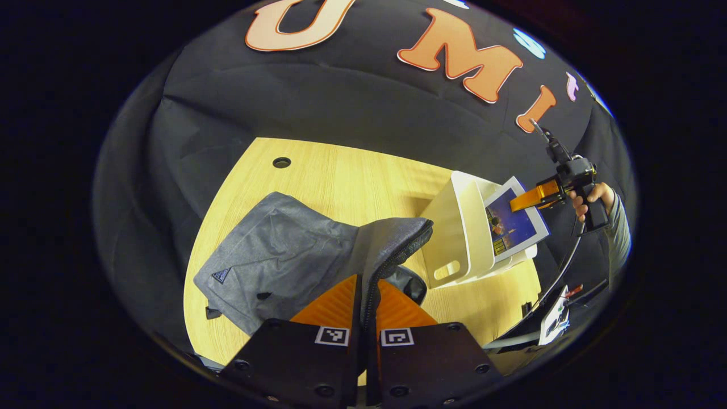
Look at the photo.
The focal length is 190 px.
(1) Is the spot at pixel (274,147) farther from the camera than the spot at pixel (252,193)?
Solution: Yep.
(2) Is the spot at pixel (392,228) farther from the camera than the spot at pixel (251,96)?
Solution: Nope.
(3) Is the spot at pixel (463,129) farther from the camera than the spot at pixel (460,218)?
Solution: Yep.
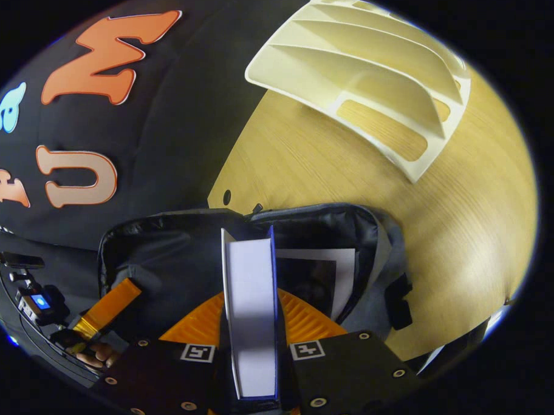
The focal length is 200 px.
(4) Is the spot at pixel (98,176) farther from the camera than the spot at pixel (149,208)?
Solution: Nope.
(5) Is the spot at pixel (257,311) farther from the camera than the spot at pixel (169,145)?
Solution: Nope.
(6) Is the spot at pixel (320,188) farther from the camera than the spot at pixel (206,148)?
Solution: Nope.
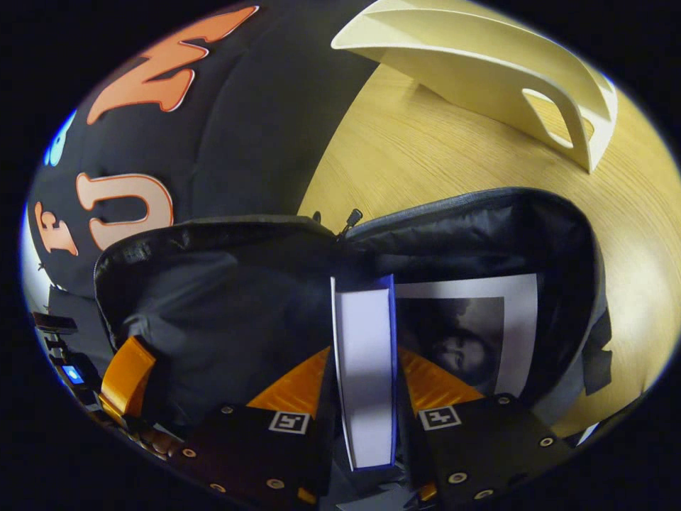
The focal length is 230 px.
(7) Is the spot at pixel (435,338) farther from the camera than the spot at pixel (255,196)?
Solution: Nope.
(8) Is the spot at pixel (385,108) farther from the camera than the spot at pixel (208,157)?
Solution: Nope.
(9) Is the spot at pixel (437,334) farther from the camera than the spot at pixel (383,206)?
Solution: Nope.
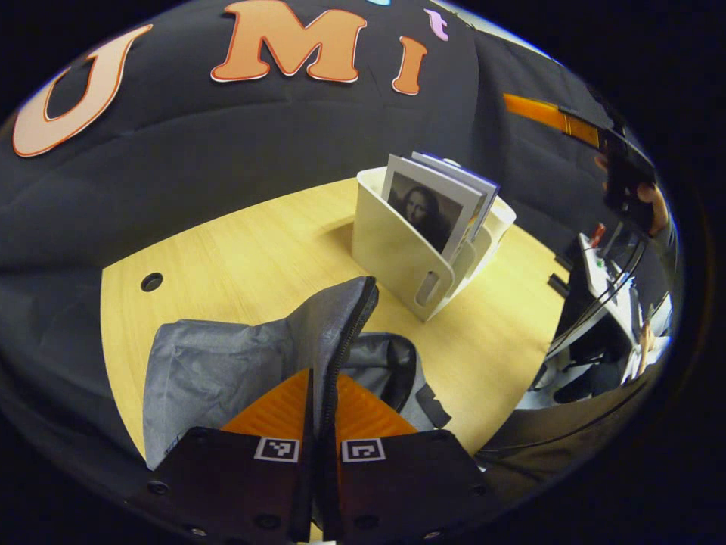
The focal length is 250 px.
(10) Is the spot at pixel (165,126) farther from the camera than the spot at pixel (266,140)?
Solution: Nope.
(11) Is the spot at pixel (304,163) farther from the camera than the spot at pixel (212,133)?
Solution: Yep.
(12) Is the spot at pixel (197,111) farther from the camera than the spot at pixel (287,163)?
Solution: Nope.
